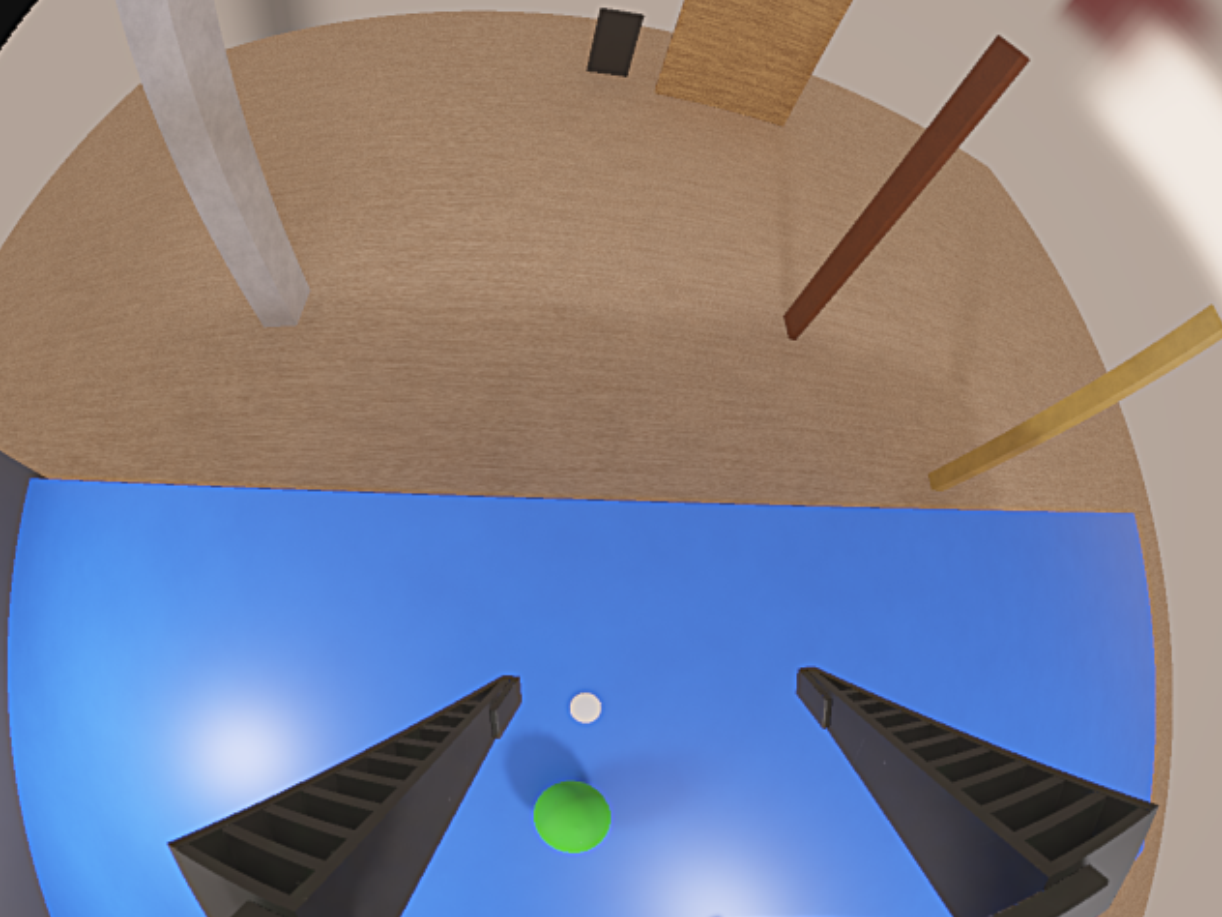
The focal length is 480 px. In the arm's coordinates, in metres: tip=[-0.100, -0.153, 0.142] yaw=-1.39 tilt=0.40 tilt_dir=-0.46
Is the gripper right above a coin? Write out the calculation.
Coin: at (584, 707)
Going straight down, the gripper lands at: (583, 667)
Gap right in the picture ≈ 0.001 m
Gap up in the picture ≈ -0.032 m
Picture right, in the arm's axes = (cos(yaw), sin(yaw)) = (cos(-1.39), sin(-1.39)) = (0.180, -0.984)
Picture up, in the arm's axes = (-sin(yaw), cos(yaw)) = (0.984, 0.180)
Move = gap right × picture right + gap up × picture up = 0.001 × (0.180, -0.984) + (-0.032) × (0.984, 0.180) = (-0.031, -0.007) m
New position = tip + move = (-0.100, -0.153) + (-0.031, -0.007) = (-0.131, -0.160) m
Distance to move = √((-0.031)² + (-0.007)²) = 0.032 m
Lined up (within 0.02 m)? 0.032 ≥ 0.02, so no
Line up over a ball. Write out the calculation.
Ball: at (571, 817)
Going straight down, the gripper lands at: (583, 667)
Gap right in the picture ≈ -0.016 m
Gap up in the picture ≈ -0.105 m
Picture right, in the arm's axes = (cos(yaw), sin(yaw)) = (cos(-1.39), sin(-1.39)) = (0.180, -0.984)
Picture up, in the arm's axes = (-sin(yaw), cos(yaw)) = (0.984, 0.180)
Move = gap right × picture right + gap up × picture up = -0.016 × (0.180, -0.984) + (-0.105) × (0.984, 0.180) = (-0.106, -0.003) m
New position = tip + move = (-0.100, -0.153) + (-0.106, -0.003) = (-0.206, -0.156) m
Distance to move = √((-0.106)² + (-0.003)²) = 0.106 m
Lined up before moving (within 0.02 m)? 0.106 ≥ 0.02, so no
